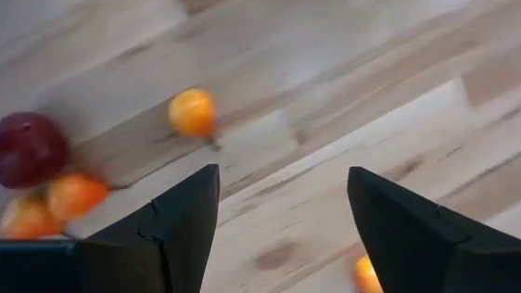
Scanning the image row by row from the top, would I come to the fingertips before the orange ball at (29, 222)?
Yes
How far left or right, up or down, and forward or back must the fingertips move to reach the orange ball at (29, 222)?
Left 15.9 cm, then down 6.9 cm, then forward 6.5 cm
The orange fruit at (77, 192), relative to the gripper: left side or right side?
Left
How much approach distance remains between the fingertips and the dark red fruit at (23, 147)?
6.6 cm
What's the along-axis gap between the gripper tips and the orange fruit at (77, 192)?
7.8 cm
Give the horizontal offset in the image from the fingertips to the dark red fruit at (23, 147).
Left 14.9 cm
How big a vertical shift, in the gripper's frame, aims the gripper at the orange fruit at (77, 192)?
Down 5.4 cm
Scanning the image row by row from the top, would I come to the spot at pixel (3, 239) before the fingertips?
No
